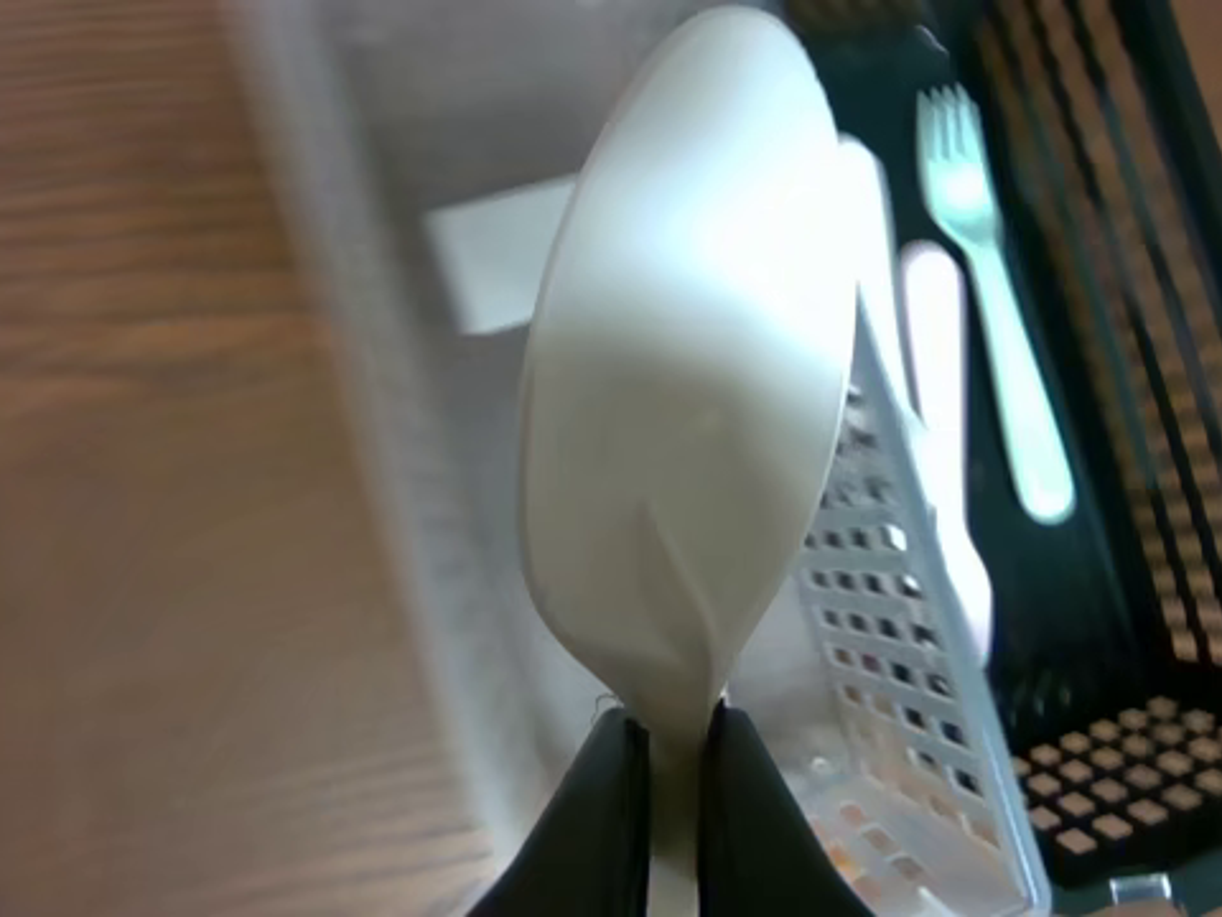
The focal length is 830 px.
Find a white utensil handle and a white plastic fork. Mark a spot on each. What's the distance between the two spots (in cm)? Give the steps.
White utensil handle: at (1039, 462), depth: about 30.0 cm
White plastic fork: at (958, 194), depth: about 30.3 cm
Gap across the image: about 10.2 cm
Depth gap = 30.3 - 30.0 = 0.3 cm
Distance = sqrt(gap across the image^2 + depth gap^2) = sqrt(10.2^2 + 0.3^2) = 10.2 cm
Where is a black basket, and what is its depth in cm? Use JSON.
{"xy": [1192, 676], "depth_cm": 28.5}
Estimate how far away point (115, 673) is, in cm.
25.7
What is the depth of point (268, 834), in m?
0.260
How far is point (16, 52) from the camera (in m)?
0.268
